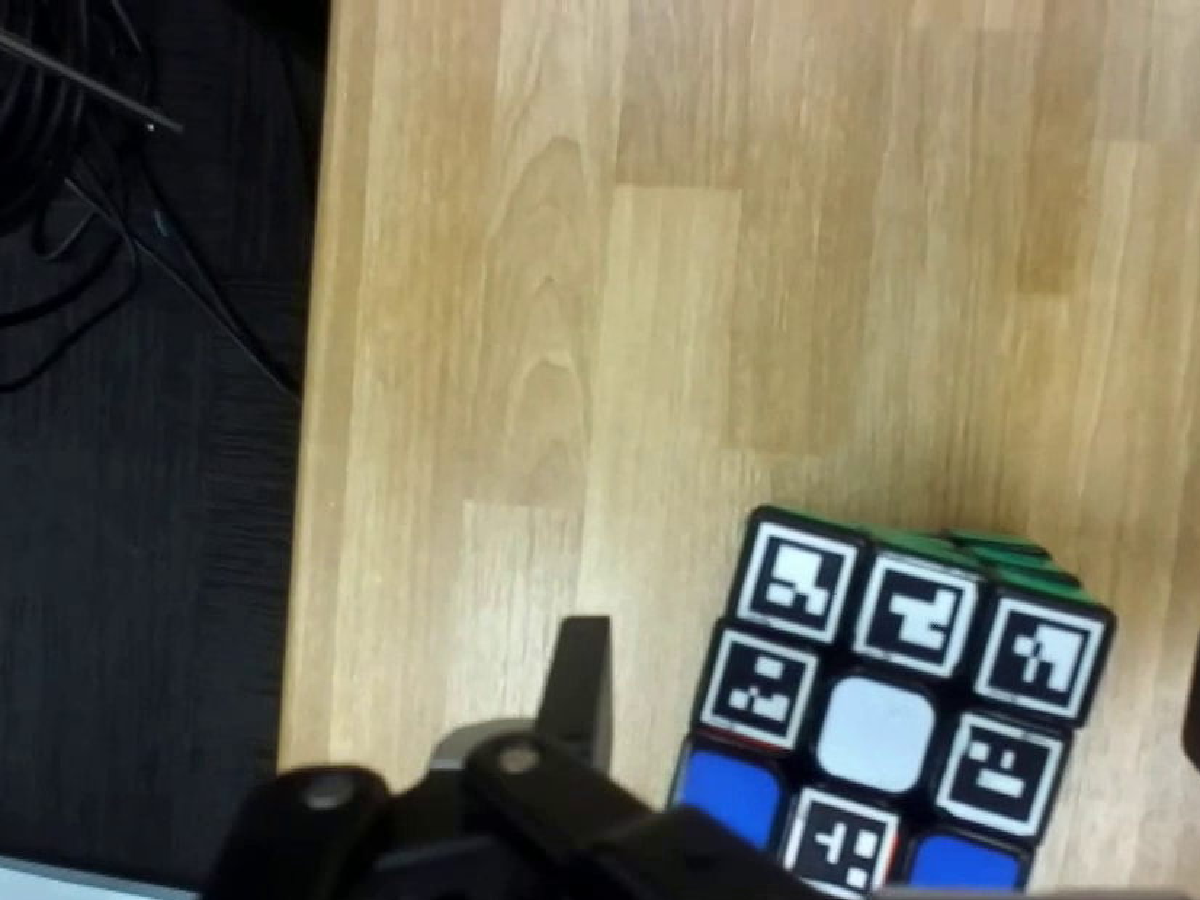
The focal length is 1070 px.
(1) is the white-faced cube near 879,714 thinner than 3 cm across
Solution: yes
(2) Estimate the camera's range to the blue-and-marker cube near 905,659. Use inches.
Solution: 5.5 in
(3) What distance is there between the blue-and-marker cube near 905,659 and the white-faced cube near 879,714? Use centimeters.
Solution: 0.8 cm
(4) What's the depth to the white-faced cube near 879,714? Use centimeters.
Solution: 14.0 cm
